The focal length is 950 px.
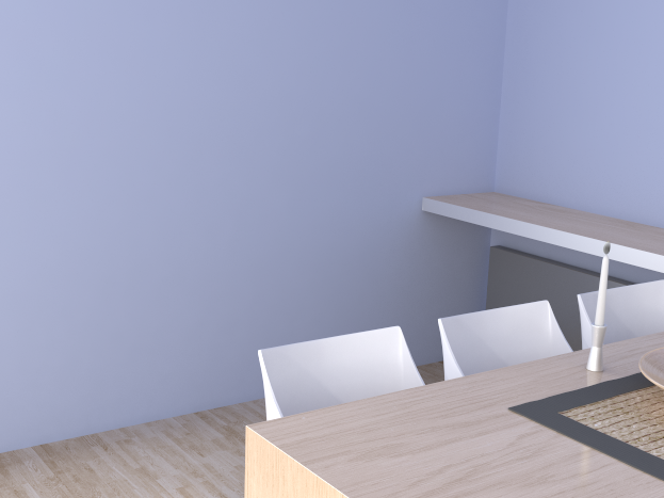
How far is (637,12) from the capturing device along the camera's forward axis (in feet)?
12.7

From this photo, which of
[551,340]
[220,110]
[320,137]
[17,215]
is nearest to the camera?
[551,340]

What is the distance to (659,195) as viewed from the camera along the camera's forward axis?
3.87 metres

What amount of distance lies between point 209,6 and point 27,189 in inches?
38.3

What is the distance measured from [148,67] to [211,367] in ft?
4.11

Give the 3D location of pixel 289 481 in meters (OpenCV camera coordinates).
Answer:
(-0.09, 0.47, 1.91)

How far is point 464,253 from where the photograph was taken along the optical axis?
465cm

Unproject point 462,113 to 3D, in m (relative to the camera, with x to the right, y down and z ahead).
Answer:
(0.62, -0.64, 4.46)

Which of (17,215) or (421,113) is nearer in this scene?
(17,215)

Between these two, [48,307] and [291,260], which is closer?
[48,307]

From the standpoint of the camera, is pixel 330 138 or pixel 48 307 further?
pixel 330 138

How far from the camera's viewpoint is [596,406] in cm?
221

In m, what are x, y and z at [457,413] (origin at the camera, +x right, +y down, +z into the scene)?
(0.29, 0.37, 2.15)

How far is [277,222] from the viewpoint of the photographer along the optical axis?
158 inches

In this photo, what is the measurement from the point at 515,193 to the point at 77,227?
2.11 m

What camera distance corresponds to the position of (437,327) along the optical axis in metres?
4.65

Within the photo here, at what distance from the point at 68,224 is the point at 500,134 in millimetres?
2156

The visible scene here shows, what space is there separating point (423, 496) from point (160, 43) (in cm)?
234

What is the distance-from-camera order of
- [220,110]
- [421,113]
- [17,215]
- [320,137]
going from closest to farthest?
[17,215], [220,110], [320,137], [421,113]

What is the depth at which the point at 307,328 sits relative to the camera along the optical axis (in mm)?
4207

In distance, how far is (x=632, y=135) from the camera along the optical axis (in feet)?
13.0

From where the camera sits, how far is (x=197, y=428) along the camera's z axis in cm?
381

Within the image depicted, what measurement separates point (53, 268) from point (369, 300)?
4.86 ft
